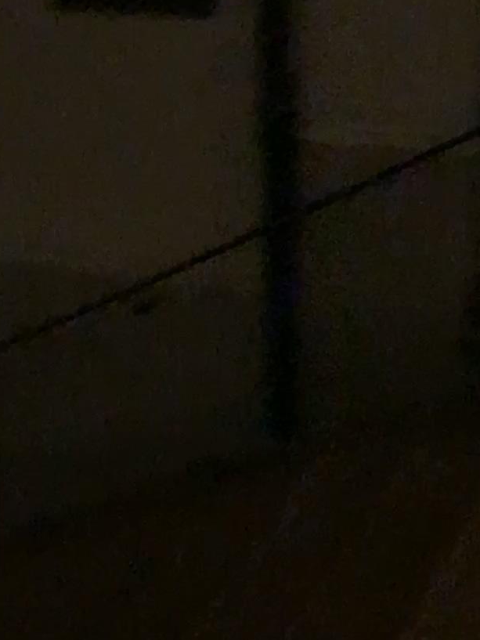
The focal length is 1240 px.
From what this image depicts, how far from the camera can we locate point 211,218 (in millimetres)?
4062

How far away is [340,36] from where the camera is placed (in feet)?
11.9

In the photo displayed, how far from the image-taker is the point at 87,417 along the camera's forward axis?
4591mm

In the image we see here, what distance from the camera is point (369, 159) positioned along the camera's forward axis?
12.3 feet

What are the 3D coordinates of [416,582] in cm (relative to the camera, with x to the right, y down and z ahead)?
(40, 59, 280)

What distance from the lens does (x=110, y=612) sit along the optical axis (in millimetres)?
3565

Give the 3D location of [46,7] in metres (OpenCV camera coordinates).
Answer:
(-0.62, -1.00, 3.98)

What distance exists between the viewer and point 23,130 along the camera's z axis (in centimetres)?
420

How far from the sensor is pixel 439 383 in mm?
3895

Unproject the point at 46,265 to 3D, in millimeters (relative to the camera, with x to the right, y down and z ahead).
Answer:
(-679, -192, 4399)

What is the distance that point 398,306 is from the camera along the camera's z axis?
3.88 meters

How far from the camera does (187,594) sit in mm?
3413
